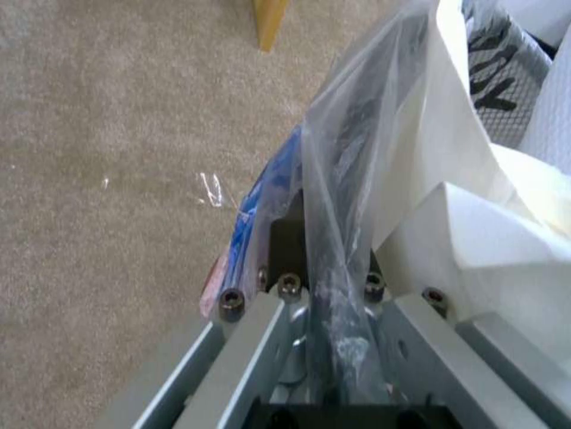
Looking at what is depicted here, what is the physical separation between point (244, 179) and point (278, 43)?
0.311 m

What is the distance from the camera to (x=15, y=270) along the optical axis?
1.220 feet

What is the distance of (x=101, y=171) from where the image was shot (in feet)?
1.478

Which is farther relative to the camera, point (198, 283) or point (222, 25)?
point (222, 25)

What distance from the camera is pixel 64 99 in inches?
18.11

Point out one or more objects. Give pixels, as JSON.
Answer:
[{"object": "liner", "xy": [351, 136]}]

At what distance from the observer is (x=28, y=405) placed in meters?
0.338

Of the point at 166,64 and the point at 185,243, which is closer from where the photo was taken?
the point at 185,243

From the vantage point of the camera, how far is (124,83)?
51.2 centimetres

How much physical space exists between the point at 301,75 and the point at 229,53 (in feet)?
0.574

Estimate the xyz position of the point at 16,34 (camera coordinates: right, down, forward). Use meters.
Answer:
(-0.431, -0.217, 0.461)

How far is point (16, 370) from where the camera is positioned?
343 mm

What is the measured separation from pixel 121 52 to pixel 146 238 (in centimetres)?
27.8

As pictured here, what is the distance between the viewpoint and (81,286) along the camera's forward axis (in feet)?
1.294

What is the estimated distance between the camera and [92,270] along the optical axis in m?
0.405

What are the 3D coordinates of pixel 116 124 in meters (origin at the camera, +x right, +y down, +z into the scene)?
(-0.283, -0.113, 0.483)

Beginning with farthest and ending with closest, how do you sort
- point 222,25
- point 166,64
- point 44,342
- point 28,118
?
1. point 222,25
2. point 166,64
3. point 28,118
4. point 44,342

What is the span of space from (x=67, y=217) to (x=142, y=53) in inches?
10.65
